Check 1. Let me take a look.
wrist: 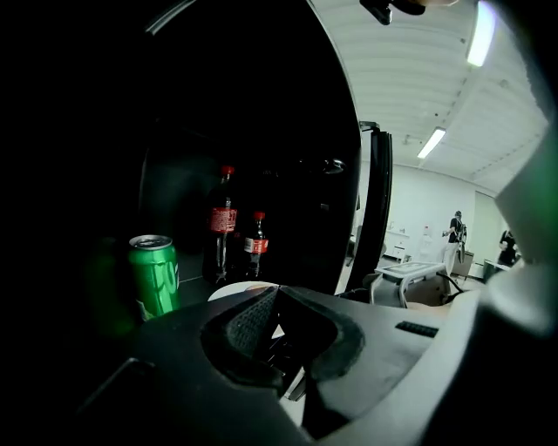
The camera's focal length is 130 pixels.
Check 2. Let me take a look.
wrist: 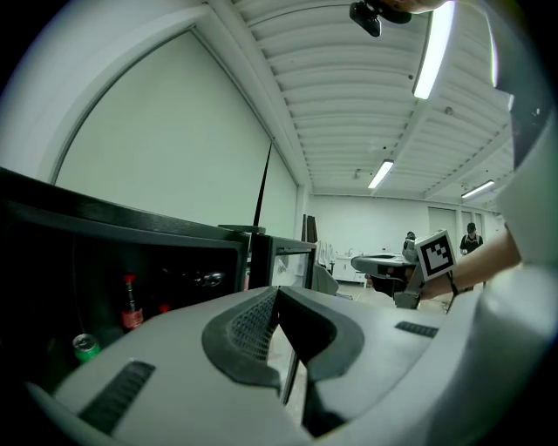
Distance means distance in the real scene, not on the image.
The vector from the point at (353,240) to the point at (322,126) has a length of 3067mm.
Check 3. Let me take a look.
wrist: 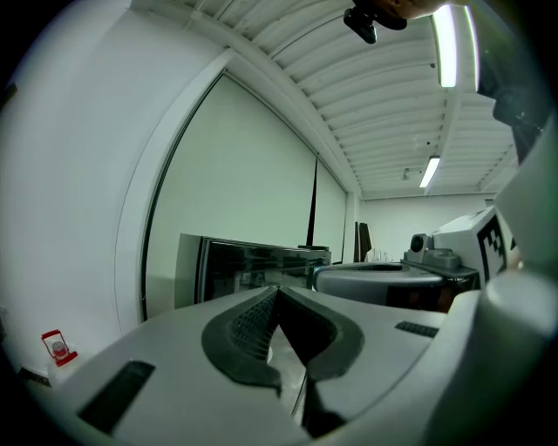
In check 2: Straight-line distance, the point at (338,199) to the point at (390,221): 1732mm.
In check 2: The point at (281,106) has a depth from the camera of 1453mm.
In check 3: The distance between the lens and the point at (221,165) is 889mm.
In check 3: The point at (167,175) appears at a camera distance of 626mm.
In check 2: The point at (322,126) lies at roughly 1811mm from the camera.
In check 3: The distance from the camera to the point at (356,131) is 1697mm.
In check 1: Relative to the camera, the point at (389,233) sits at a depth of 2850mm.
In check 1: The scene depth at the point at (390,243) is 2821mm.
